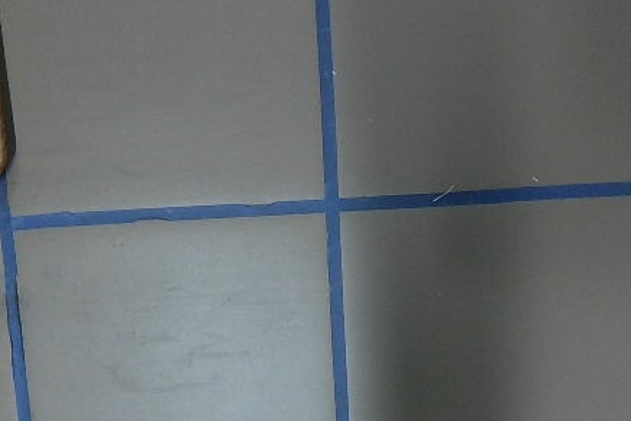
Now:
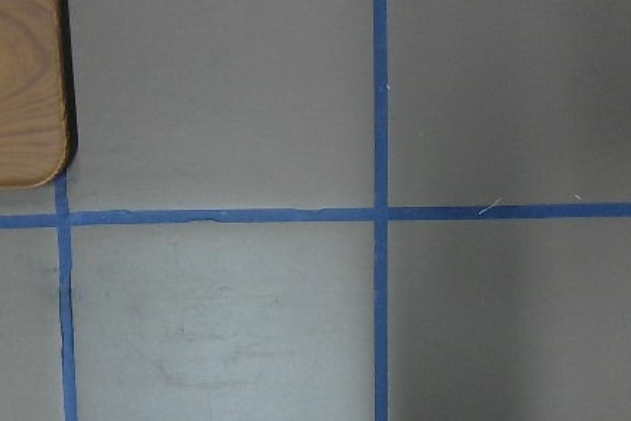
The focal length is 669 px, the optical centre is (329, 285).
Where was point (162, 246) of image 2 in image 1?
[109, 248]
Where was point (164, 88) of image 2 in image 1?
[101, 84]
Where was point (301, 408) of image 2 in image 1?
[260, 409]
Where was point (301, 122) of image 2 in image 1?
[245, 113]
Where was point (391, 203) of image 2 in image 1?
[342, 193]
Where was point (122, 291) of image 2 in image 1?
[70, 296]
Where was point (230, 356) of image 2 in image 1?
[185, 358]
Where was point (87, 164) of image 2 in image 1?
[26, 166]
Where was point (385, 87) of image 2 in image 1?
[331, 73]
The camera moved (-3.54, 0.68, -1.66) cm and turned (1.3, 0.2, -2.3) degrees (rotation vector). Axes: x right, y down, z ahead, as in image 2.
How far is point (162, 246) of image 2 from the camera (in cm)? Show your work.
In image 1: (109, 248)
Lens distortion: small
With the camera's turn undone = (109, 248) rotated by (-1.3, -0.2, 2.3) degrees = (108, 254)
Shift in x = 108 - 162 = -54 px
Pixels from centre = 108 - 329 = -221 px
Depth = (focal length × move right - pixels from centre × move ahead) / shift = (669 × (-3.54) - (-221) × (-1.66)) / (-54) = (-2368.26 - 366.86) / (-54) = -2735.12 / (-54) = 50.7 cm
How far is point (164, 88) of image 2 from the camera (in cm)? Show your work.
In image 1: (101, 84)
Lens distortion: small
With the camera's turn undone = (101, 84) rotated by (-1.3, -0.2, 2.3) degrees = (108, 91)
Shift in x = 108 - 164 = -56 px
Pixels from centre = 108 - 329 = -221 px
Depth = (focal length × move right - pixels from centre × move ahead) / shift = (669 × (-3.54) - (-221) × (-1.66)) / (-56) = (-2368.26 - 366.86) / (-56) = -2735.12 / (-56) = 48.8 cm
